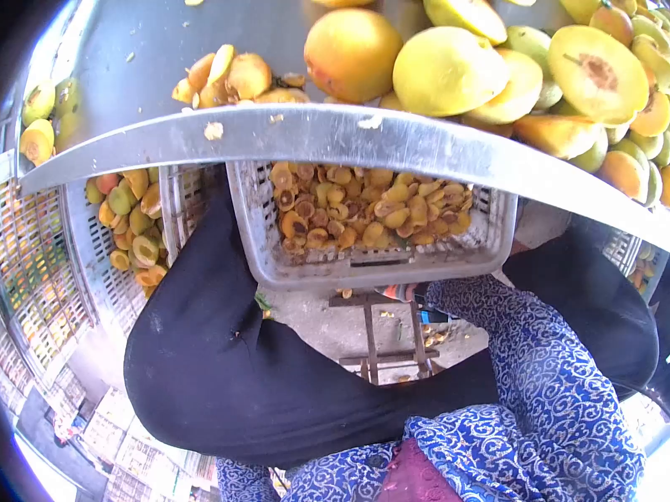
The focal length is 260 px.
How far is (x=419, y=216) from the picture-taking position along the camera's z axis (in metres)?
0.36

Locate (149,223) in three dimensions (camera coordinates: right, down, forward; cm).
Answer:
(-34.4, -5.3, 38.2)

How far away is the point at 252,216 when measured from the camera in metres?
0.32

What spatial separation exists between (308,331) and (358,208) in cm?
46.4

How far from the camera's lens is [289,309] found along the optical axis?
69.6cm

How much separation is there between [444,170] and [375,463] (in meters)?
0.24

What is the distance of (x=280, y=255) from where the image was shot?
39.3cm

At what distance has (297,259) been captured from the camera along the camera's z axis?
0.39 m

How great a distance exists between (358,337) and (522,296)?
1.716ft

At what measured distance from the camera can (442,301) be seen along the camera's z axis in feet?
1.25

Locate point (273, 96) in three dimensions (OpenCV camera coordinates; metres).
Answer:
(-0.037, -0.085, 0.123)

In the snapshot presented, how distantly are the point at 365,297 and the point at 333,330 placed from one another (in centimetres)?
15.8

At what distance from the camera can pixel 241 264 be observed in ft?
1.09

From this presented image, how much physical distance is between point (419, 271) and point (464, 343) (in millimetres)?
551

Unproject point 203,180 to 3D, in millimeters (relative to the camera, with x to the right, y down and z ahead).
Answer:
(-241, -126, 411)

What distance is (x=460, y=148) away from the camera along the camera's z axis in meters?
0.10

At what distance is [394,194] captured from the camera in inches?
13.71

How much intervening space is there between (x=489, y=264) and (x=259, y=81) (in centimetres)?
33.4
